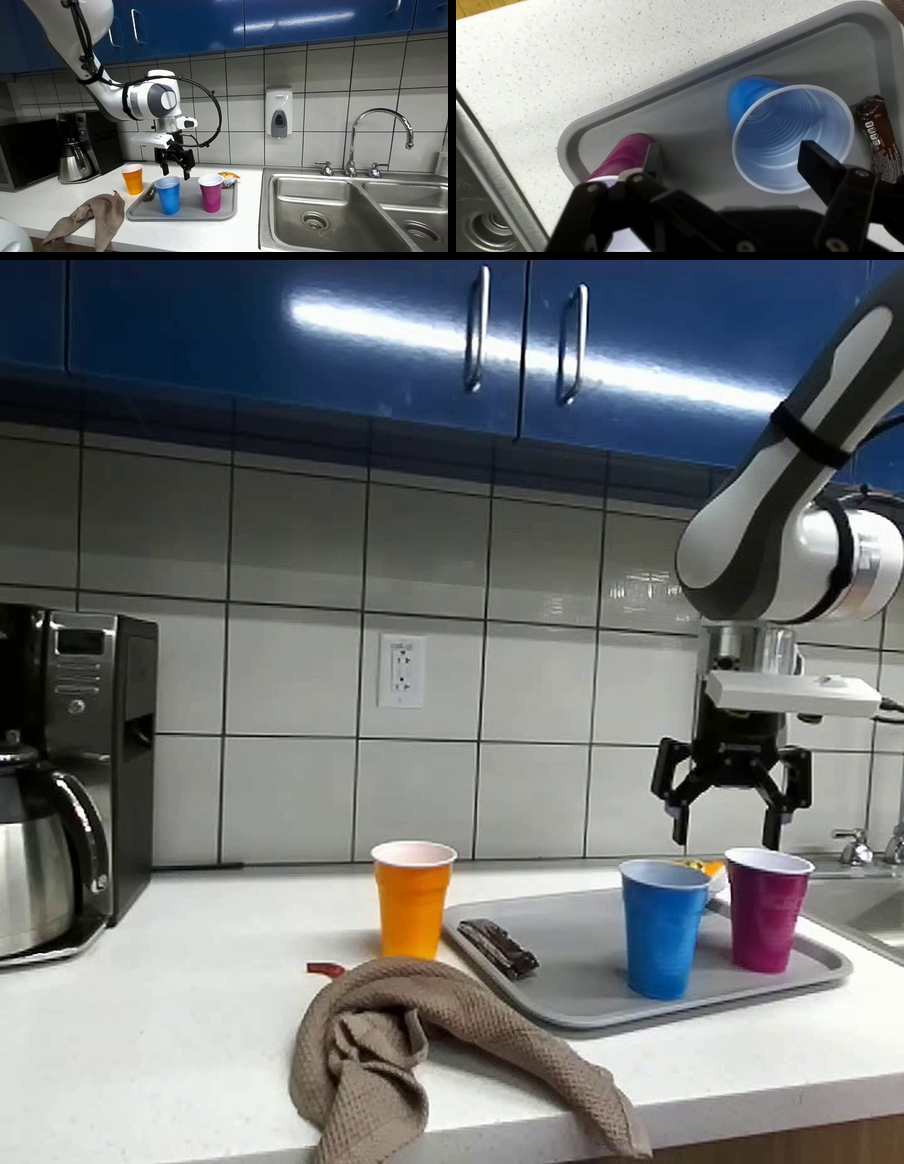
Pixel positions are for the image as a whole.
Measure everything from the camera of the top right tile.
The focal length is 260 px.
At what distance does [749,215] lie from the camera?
0.312 ft

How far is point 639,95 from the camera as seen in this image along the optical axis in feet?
0.984

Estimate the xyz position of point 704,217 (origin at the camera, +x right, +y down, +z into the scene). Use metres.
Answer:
(0.008, 0.030, 0.086)

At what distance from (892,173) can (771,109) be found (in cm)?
18.2

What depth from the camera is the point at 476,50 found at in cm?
28.3

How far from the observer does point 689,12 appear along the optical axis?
27.0 cm

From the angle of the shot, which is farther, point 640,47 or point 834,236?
point 640,47

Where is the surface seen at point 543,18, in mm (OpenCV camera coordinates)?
(-147, -114, 272)

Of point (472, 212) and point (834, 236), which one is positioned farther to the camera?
point (472, 212)

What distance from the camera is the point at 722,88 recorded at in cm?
30.1

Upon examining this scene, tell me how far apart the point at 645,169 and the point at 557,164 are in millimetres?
258

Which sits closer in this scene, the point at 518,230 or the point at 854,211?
the point at 854,211

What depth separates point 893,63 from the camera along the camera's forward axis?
289 millimetres

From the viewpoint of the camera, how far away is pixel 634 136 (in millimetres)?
307

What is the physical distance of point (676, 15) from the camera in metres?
0.271

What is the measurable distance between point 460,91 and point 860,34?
45.9 cm

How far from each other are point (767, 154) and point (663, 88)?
136 millimetres
